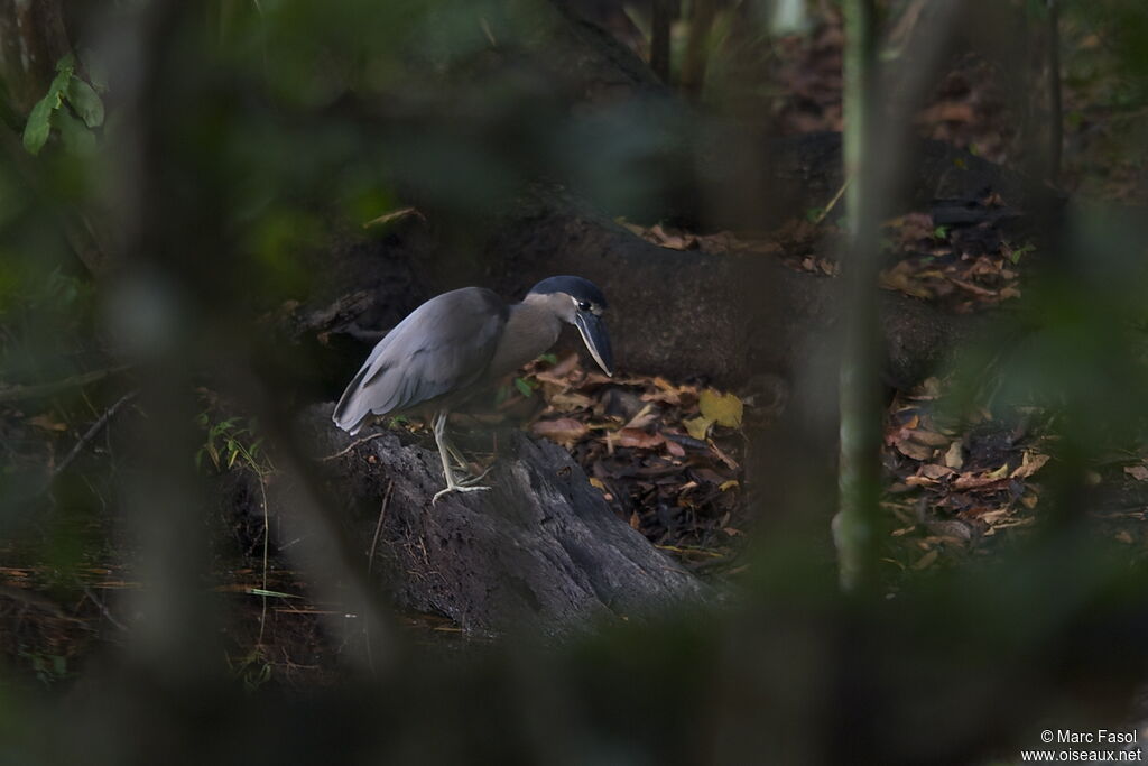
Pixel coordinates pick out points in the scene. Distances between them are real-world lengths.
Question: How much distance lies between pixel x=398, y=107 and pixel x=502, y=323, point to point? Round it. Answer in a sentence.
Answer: It comes to 5 feet.

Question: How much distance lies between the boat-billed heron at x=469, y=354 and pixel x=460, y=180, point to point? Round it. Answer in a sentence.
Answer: It comes to 5 feet.

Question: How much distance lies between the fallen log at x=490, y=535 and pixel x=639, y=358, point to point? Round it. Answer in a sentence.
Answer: It comes to 3 feet.

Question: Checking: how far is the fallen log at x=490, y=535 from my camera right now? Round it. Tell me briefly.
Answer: 9 feet or so.

